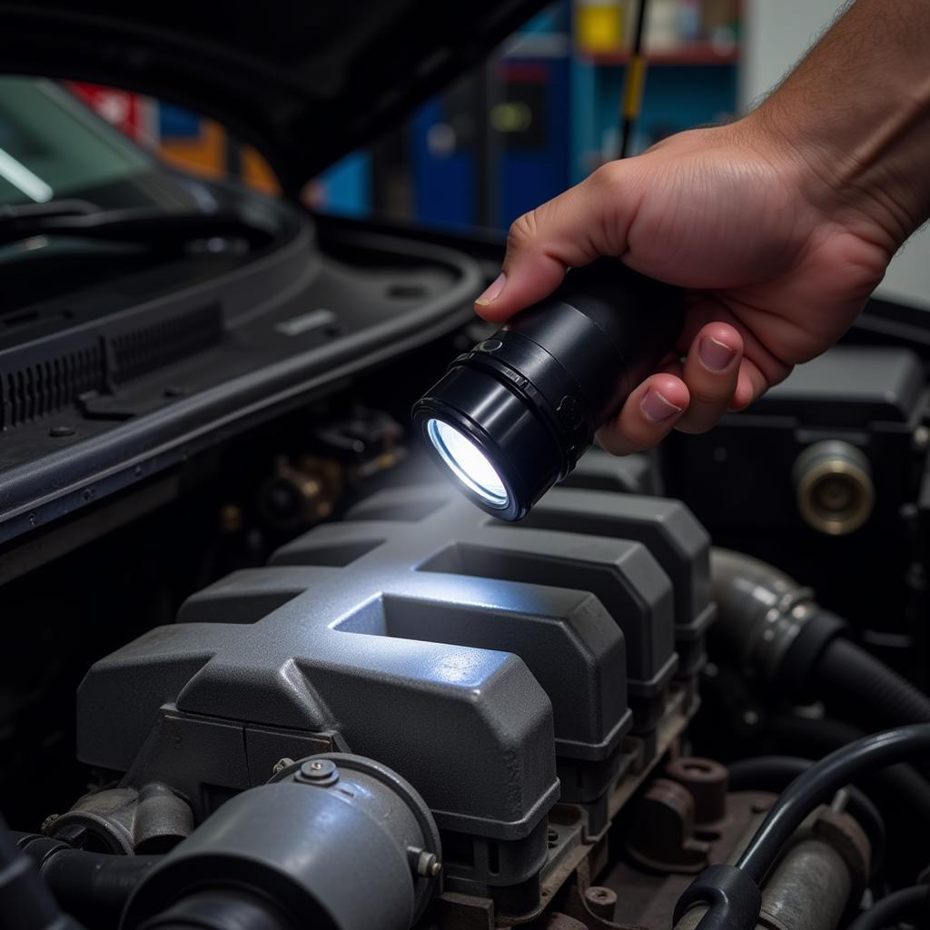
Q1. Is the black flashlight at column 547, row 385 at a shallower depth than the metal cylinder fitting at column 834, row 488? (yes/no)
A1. yes

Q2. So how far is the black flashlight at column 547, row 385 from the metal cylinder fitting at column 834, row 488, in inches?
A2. 13 inches

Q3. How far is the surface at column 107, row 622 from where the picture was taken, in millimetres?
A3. 892 millimetres

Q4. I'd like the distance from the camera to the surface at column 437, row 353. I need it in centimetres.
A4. 107 centimetres

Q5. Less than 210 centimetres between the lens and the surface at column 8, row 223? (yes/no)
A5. yes

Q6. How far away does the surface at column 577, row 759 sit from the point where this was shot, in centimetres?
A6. 77 centimetres

